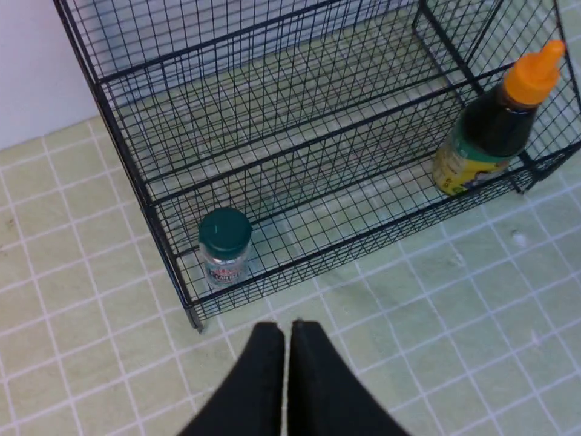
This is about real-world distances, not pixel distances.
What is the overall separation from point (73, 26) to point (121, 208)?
0.196 metres

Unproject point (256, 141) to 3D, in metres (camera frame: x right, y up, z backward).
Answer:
(-0.036, 0.081, -0.576)

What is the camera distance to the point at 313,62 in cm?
62.2

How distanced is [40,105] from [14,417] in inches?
11.11

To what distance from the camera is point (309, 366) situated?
93 mm

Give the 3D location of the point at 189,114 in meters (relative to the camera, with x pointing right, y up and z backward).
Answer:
(-0.107, 0.110, -0.578)

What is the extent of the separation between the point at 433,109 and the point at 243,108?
20.6cm

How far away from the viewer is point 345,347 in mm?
503

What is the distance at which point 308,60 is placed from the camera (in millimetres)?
614

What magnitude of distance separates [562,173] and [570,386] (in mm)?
218

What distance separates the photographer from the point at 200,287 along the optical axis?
1.680 feet

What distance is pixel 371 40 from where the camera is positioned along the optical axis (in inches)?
25.13

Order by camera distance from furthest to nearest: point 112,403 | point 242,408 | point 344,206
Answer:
point 344,206
point 112,403
point 242,408

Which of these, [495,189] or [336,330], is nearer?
[336,330]

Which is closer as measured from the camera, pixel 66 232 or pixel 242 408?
pixel 242 408

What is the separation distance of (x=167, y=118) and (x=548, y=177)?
15.92 inches

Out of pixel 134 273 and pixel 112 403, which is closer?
pixel 112 403

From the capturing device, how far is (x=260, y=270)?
0.522 meters

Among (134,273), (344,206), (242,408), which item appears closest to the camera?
(242,408)

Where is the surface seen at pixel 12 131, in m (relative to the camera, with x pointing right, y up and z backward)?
(-0.271, 0.085, -0.529)

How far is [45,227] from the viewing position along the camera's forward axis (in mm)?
524

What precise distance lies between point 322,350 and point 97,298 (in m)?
0.448

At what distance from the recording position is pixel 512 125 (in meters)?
0.411
